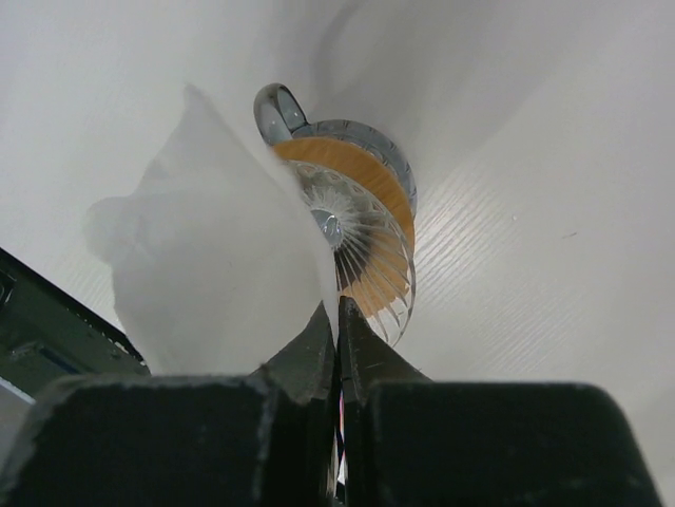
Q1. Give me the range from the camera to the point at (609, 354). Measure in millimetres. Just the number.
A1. 323

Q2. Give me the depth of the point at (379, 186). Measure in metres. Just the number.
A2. 0.19

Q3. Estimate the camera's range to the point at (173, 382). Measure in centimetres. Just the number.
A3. 3

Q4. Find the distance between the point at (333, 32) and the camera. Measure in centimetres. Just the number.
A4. 27

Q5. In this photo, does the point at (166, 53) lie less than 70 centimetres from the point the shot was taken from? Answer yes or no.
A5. yes

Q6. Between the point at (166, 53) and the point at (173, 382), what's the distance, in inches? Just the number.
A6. 12

